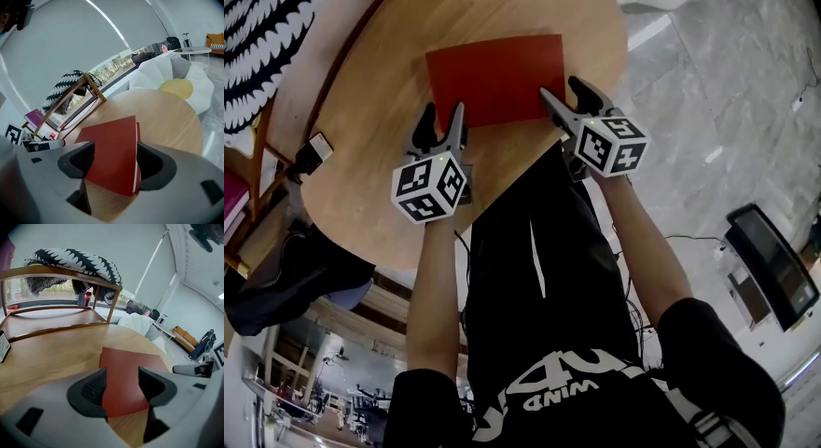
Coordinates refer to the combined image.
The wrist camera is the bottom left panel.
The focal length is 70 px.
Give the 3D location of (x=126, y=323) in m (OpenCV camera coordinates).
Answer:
(0.166, -0.154, 0.755)

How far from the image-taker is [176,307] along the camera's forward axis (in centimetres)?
209.8

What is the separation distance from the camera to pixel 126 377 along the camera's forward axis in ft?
0.466

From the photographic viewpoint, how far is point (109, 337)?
1.010 ft

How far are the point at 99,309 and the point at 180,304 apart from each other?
3.678 metres

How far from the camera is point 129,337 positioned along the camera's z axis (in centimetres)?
36.7

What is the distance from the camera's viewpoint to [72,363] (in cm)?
16.4

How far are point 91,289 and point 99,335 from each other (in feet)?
2.612

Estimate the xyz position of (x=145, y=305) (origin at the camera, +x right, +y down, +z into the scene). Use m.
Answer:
(0.851, -0.804, 1.482)

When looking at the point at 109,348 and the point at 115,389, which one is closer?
the point at 115,389

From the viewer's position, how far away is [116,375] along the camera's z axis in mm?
140

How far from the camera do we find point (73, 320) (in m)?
0.375

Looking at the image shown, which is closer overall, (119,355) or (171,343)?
(119,355)

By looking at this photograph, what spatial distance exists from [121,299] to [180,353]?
8.218 feet

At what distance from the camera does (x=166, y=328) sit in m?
1.381

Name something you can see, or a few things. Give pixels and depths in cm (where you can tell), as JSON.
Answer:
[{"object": "black-and-white throw", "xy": [75, 261]}, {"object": "book", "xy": [128, 368], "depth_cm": 16.1}]

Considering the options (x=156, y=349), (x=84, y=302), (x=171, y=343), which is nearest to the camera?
(x=156, y=349)

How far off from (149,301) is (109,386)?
1961mm
